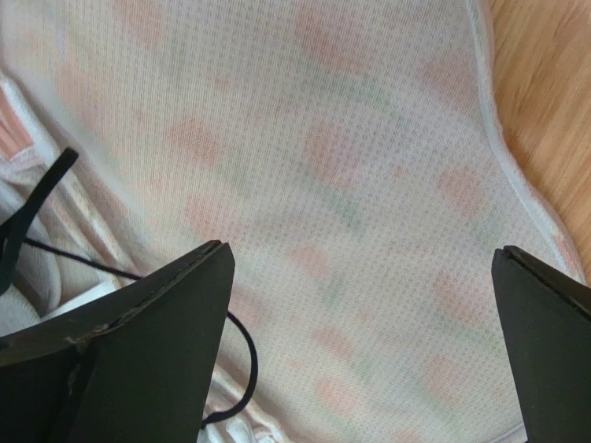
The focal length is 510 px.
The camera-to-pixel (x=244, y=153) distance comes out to 21.5 centimeters.
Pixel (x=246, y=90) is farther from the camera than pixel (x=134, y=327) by 10.6 centimeters.
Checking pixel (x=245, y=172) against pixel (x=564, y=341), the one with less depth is pixel (x=564, y=341).
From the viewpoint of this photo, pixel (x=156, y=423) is 10.4 centimeters away.
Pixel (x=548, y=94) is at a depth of 16.5 centimeters.
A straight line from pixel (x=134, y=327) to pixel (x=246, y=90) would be 12.8 centimeters long.
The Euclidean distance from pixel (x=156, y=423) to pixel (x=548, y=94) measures 15.5 centimeters.
